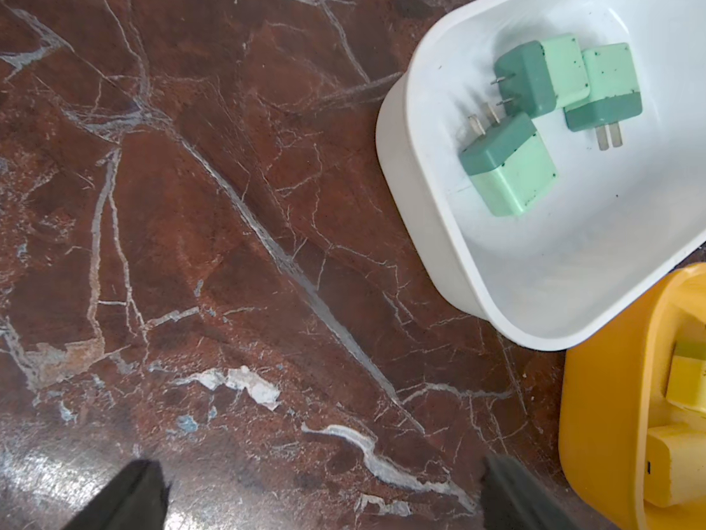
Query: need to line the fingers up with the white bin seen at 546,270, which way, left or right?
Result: Right.
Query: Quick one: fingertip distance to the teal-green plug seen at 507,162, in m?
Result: I estimate 0.206m.
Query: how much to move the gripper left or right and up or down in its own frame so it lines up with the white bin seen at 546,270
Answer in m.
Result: Move 0.145m right and 0.054m down.
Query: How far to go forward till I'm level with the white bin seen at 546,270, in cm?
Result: Estimated 17.5cm.
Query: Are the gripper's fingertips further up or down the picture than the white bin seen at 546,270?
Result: The gripper's fingertips are further down in the picture.
